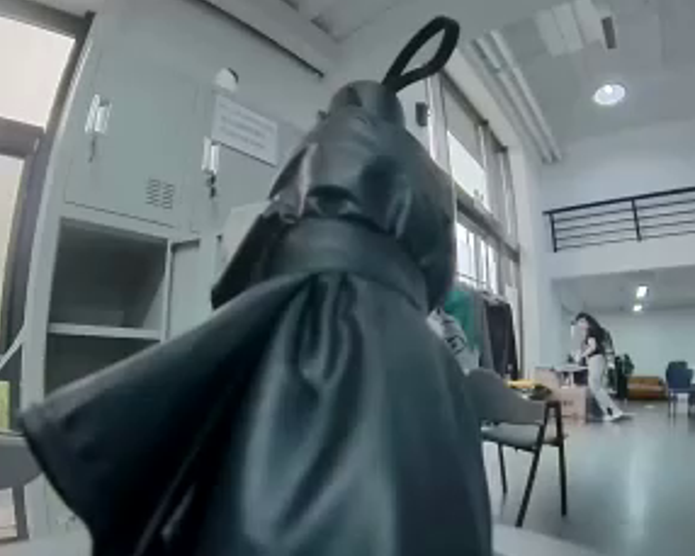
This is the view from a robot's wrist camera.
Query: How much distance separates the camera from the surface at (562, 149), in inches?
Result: approximately 202.8in
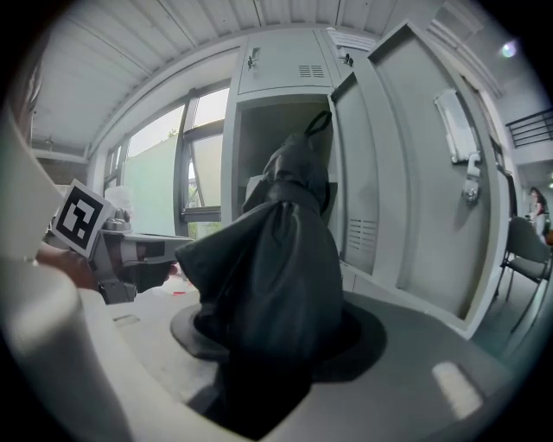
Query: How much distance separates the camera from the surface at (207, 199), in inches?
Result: approximately 48.8in
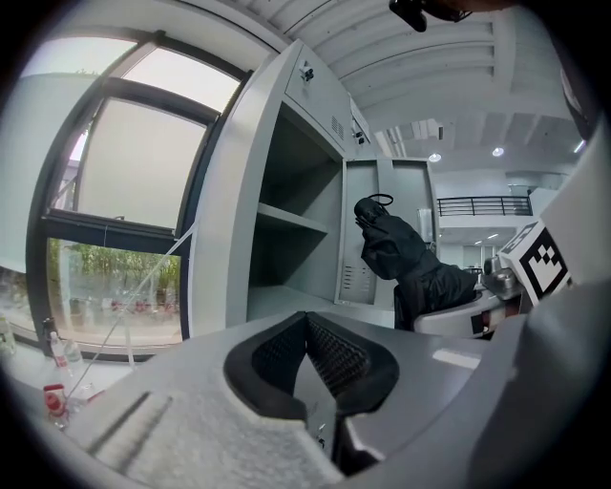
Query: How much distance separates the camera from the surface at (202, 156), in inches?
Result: approximately 26.5in
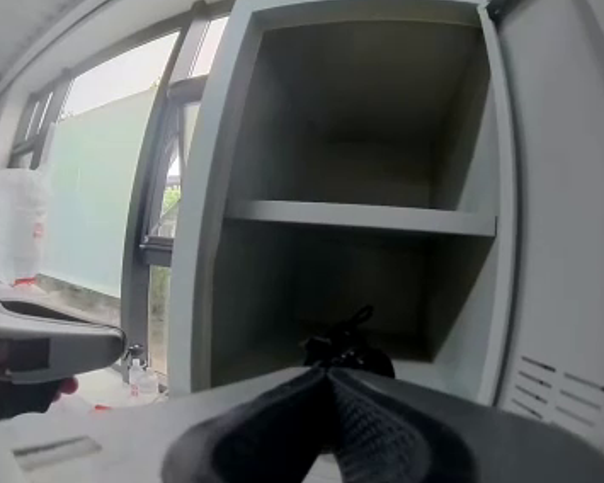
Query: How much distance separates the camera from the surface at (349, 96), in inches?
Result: approximately 15.3in
